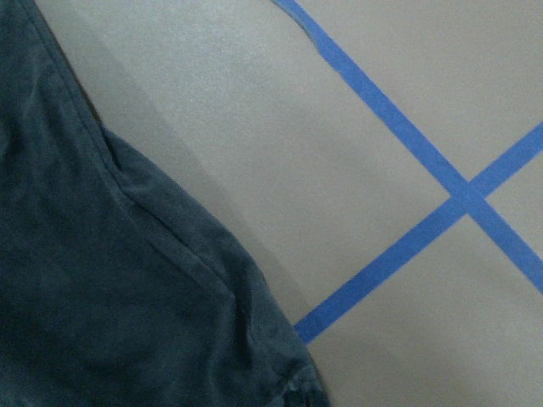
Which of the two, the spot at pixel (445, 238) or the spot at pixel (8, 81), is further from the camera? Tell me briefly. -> the spot at pixel (8, 81)
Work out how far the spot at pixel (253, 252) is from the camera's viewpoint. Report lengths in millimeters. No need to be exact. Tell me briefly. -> 187 millimetres, roughly.
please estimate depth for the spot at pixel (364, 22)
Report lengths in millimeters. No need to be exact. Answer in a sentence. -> The camera is 204 millimetres from the spot at pixel (364, 22).
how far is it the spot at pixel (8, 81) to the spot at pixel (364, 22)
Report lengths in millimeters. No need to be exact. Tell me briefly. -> About 193 millimetres apart.
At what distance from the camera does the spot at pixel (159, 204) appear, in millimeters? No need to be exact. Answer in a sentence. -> I'd estimate 190 millimetres.
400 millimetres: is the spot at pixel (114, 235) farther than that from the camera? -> No.
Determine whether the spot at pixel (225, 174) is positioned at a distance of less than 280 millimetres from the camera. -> Yes.
